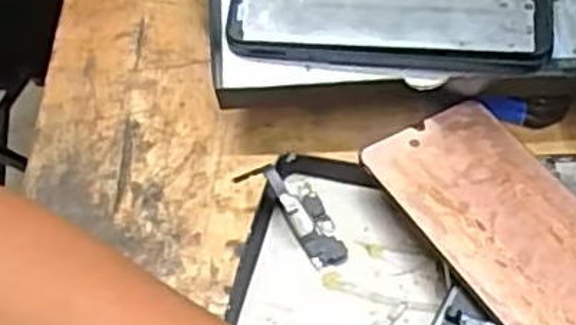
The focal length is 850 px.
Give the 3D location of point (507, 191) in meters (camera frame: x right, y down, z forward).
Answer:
(0.095, 0.013, 0.362)

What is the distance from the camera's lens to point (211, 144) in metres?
0.41

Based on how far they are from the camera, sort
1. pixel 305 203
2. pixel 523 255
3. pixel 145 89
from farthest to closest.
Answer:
pixel 145 89 → pixel 305 203 → pixel 523 255

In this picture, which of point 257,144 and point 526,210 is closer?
point 526,210

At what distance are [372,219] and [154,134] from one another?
0.12 metres

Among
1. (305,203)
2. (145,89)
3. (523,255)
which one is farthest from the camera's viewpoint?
(145,89)

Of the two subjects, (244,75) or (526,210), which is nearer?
(526,210)

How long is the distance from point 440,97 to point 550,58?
0.179 feet

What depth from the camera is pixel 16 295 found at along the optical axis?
28.2 cm

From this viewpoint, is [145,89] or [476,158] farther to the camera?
[145,89]

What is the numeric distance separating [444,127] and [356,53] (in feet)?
0.18

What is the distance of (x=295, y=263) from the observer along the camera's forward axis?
0.37 meters

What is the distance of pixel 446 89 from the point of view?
392 millimetres

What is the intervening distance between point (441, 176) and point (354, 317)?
0.07 metres

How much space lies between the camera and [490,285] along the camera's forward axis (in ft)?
1.09

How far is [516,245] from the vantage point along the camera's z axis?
34.5 cm

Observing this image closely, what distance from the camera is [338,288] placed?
1.196 ft

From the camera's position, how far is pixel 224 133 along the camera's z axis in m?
0.42

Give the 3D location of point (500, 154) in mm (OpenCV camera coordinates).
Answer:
(95, -4, 375)

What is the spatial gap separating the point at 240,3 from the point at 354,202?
11.1 centimetres

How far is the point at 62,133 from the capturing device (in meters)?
0.42

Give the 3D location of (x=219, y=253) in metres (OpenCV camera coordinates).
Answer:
(-0.031, 0.041, 0.378)

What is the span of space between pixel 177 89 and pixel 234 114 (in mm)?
37
